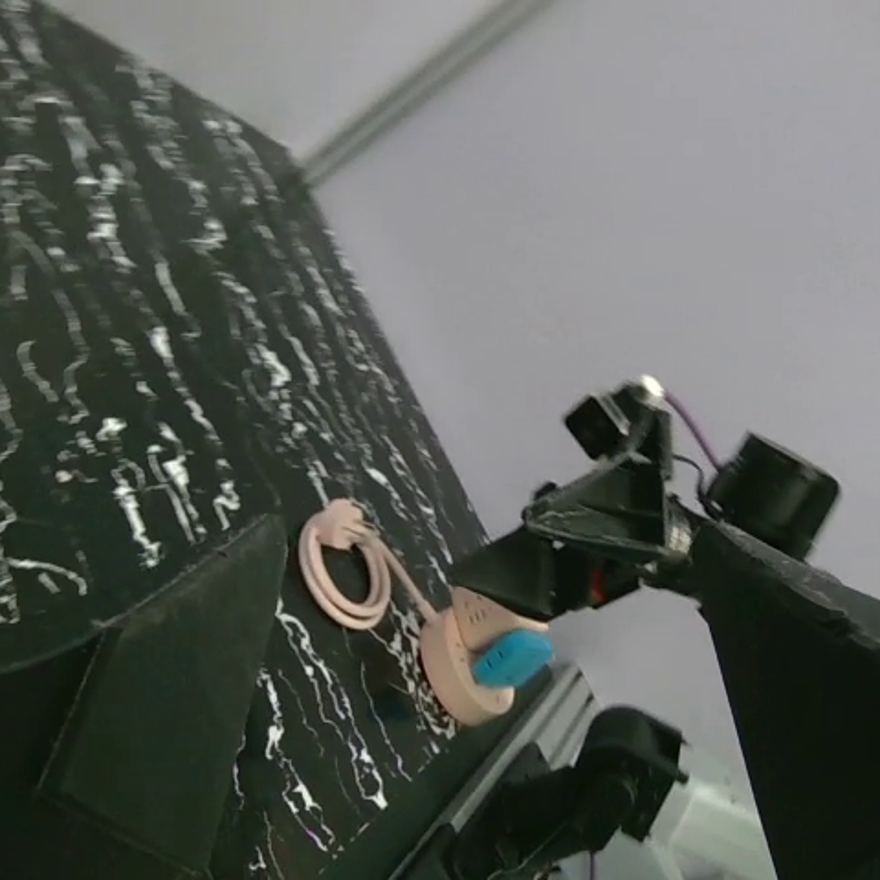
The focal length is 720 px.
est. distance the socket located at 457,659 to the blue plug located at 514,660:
4.7cm
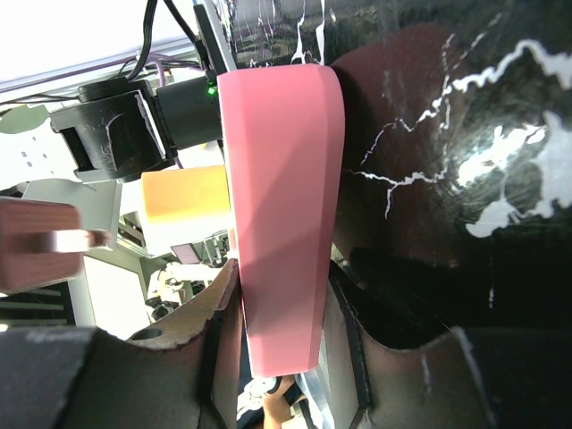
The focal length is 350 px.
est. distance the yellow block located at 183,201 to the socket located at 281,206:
9.7cm
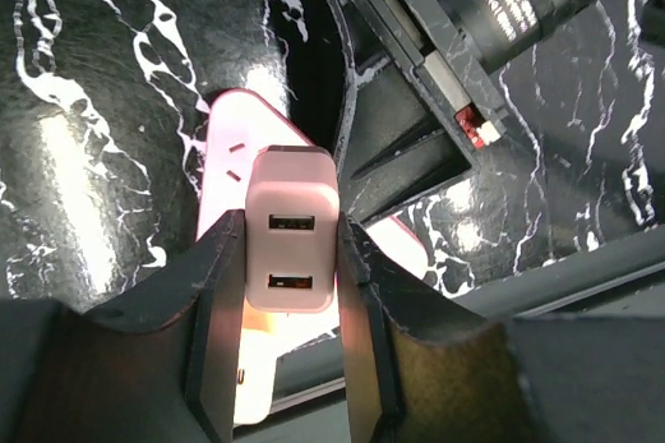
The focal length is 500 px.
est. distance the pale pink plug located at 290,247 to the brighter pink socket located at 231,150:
10.6cm
